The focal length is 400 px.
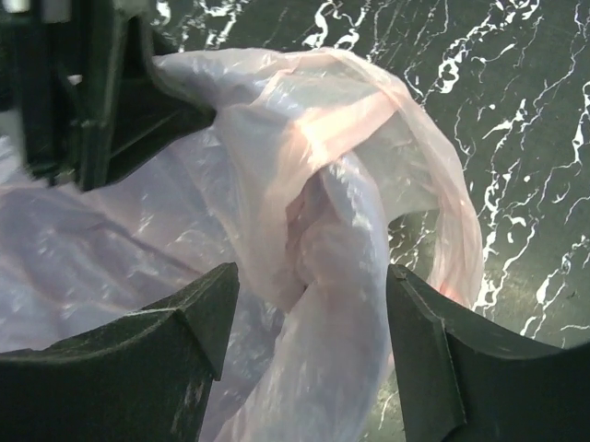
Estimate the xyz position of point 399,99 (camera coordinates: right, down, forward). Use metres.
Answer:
(0.054, -0.062, 0.201)

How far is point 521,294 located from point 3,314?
441 mm

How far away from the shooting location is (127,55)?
154mm

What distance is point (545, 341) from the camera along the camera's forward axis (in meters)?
0.389

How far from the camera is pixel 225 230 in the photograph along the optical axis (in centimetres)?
28.6

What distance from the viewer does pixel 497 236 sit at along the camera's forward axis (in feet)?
1.363

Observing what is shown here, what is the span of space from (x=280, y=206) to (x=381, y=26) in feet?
1.248

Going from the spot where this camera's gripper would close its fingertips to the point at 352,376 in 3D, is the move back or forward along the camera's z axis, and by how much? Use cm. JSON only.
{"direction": "forward", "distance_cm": 3.9}

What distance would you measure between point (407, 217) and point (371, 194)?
0.277 metres

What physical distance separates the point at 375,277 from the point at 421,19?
1.353 feet

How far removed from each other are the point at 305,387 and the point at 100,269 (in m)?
0.177

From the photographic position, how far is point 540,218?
16.00 inches

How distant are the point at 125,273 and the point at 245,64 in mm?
181

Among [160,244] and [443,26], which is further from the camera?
[443,26]

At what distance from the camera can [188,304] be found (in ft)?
0.334

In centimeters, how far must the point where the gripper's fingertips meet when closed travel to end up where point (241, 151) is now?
9.7

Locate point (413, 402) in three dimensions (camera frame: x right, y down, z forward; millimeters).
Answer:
(30, 47, 99)

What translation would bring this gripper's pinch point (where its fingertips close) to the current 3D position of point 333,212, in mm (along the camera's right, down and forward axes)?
(13, -23, 39)

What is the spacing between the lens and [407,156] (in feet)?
0.777

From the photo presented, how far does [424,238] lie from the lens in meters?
0.434

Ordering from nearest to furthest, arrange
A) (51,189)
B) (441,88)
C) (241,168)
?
1. (241,168)
2. (51,189)
3. (441,88)

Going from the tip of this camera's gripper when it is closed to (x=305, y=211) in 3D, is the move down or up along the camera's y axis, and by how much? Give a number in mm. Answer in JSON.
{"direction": "up", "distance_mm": 24}

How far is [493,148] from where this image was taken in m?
0.429

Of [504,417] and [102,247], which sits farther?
[102,247]

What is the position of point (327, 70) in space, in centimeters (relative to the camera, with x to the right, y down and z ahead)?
(1.7, -7.6, 20.1)

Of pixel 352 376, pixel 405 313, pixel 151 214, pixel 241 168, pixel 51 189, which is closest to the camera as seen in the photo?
pixel 405 313

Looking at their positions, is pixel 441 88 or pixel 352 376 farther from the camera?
pixel 441 88
